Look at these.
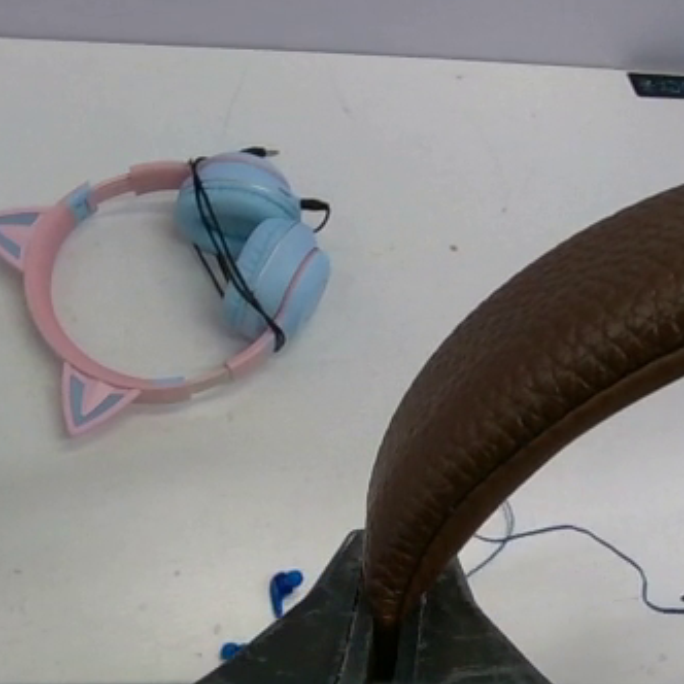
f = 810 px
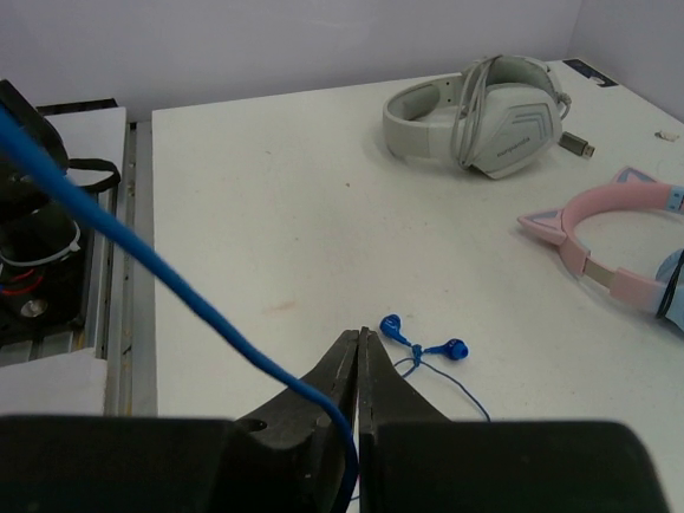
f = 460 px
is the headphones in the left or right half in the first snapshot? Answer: left
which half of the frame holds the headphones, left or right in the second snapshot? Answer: right
